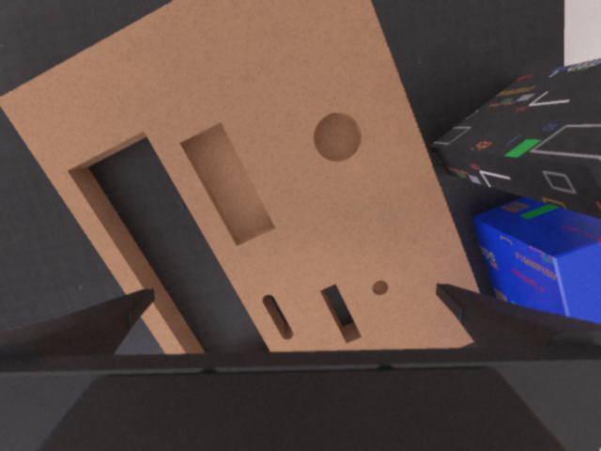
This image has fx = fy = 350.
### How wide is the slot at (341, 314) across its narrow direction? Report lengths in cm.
0.9

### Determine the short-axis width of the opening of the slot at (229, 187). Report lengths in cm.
2.2

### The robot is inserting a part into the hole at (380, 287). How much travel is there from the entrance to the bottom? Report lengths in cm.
0.6

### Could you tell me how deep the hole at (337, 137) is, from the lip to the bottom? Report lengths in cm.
0.8

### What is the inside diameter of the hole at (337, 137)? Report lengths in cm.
2.3

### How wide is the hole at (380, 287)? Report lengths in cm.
0.9

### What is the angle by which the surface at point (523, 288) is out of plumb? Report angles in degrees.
0

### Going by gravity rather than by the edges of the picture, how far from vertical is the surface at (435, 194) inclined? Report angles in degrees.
90

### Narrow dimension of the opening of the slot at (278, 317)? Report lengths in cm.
0.7

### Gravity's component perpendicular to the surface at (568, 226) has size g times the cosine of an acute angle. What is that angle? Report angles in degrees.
90

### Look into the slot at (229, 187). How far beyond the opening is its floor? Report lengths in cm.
0.8

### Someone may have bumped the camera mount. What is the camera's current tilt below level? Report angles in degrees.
75

